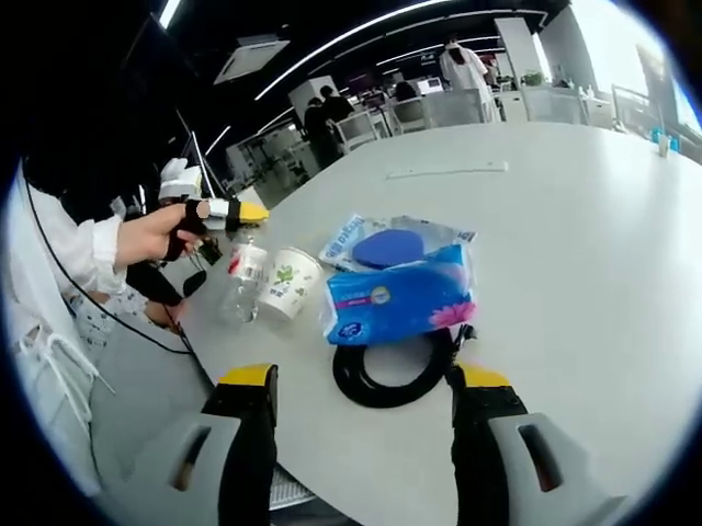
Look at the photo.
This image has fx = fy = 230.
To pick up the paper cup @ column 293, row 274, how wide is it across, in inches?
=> about 2.3 in
